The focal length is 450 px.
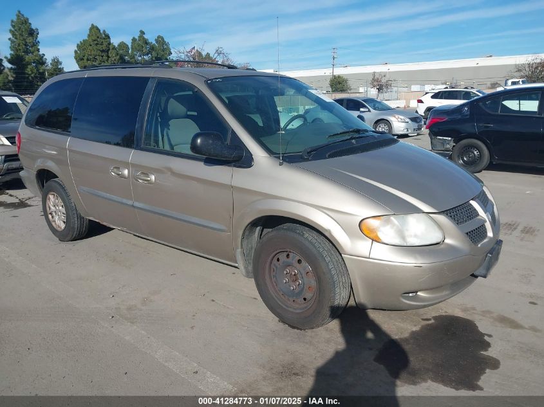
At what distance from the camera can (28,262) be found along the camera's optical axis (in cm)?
480

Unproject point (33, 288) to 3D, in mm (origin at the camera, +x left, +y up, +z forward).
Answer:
(2219, -792, 4152)

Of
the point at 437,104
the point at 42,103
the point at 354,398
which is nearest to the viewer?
the point at 354,398

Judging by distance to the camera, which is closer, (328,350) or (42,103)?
(328,350)

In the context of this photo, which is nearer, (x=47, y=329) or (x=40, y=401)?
(x=40, y=401)

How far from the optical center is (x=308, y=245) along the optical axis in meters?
3.00

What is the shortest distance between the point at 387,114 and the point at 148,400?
47.2 feet

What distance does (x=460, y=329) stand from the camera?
10.7 feet

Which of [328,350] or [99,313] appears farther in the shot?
[99,313]

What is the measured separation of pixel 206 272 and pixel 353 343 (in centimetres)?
178

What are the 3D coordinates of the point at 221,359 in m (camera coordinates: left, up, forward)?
(0.34, -1.05, 3.00)

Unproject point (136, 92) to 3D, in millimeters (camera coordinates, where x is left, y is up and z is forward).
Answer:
(1269, 1040, 4164)

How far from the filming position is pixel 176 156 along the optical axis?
377cm

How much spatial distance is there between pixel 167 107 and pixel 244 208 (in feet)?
4.24

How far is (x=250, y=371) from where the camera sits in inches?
113

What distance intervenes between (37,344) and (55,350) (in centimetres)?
19

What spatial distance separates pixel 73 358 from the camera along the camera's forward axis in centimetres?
304

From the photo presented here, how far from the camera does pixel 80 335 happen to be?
3320 millimetres

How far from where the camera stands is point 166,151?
12.7ft

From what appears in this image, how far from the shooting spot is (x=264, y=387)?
272cm

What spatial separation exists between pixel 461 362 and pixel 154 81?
3352 millimetres

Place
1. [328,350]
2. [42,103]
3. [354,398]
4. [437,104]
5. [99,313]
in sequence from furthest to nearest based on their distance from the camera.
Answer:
[437,104] → [42,103] → [99,313] → [328,350] → [354,398]

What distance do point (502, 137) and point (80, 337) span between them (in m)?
7.58
